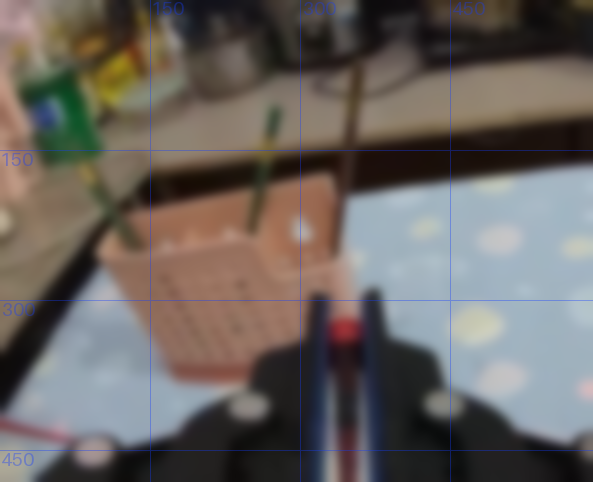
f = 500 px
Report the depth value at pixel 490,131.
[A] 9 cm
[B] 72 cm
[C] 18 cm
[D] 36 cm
B
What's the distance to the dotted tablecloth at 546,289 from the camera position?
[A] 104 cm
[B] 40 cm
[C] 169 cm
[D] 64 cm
B
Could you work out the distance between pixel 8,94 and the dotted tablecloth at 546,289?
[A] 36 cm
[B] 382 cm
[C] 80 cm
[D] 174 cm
C
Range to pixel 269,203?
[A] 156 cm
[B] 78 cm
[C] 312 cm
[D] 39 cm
D
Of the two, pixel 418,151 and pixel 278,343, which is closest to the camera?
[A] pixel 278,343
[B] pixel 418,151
A
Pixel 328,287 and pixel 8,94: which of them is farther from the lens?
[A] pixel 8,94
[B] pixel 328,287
A
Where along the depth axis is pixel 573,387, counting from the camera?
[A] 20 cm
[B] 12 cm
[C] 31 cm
C
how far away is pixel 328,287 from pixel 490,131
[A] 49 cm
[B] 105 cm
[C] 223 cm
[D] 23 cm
A
